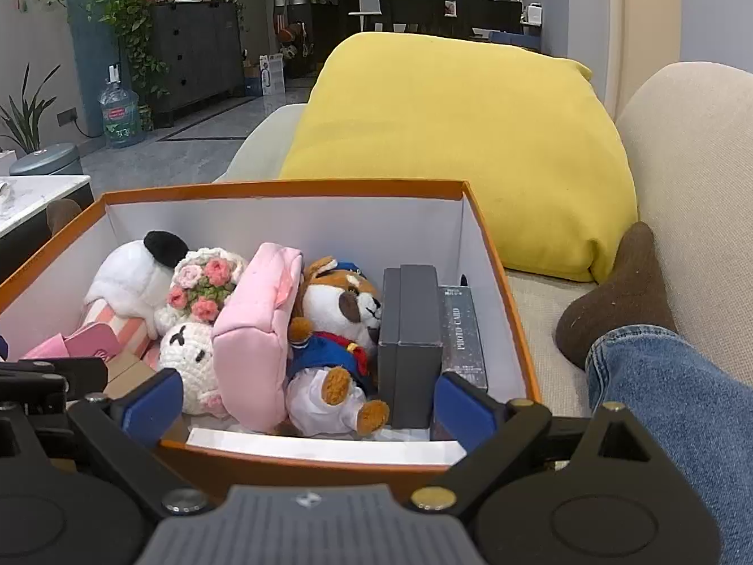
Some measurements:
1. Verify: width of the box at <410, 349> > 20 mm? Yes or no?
Yes.
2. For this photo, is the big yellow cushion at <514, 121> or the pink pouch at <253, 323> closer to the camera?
The pink pouch.
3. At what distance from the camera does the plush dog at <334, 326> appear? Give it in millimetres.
~258 mm.
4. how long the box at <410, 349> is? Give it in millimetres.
~103 mm.
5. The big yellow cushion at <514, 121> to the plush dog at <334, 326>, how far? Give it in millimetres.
~329 mm.
